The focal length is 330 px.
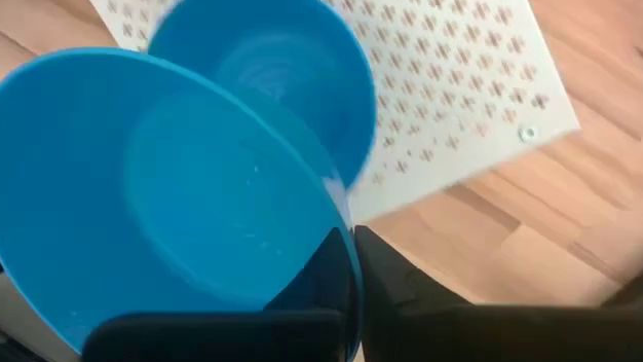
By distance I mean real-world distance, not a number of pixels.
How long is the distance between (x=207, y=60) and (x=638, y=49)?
1.092 ft

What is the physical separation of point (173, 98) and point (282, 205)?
0.06m

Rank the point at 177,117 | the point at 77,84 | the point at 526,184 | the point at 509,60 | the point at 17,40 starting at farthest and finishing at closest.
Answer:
1. the point at 17,40
2. the point at 526,184
3. the point at 509,60
4. the point at 177,117
5. the point at 77,84

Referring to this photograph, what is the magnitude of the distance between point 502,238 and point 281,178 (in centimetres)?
29.9

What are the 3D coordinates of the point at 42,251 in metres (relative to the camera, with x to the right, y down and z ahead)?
(-0.103, 0.026, 0.119)

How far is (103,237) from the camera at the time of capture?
0.13 metres

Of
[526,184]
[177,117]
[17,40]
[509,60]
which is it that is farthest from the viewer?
[17,40]

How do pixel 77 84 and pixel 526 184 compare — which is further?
pixel 526 184

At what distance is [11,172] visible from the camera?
0.11 metres

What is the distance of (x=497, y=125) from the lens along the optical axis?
0.605 ft

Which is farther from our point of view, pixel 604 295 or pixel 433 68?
pixel 604 295

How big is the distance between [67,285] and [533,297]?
40.3cm

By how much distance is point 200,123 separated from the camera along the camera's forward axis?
4.85 inches

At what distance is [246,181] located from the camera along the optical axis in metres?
0.13

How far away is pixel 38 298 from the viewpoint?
4.66 inches

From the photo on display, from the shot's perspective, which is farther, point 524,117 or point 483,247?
point 483,247

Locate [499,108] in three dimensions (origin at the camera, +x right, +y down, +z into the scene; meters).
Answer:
(0.097, -0.040, 0.182)

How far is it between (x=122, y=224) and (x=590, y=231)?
39.0cm

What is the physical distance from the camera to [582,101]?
28.8 cm

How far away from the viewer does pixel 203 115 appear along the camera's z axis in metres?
0.12

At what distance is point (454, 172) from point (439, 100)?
4.3 centimetres

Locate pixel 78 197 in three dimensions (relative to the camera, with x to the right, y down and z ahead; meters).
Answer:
(-0.096, 0.007, 0.128)

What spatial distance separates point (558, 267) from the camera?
33.6 cm
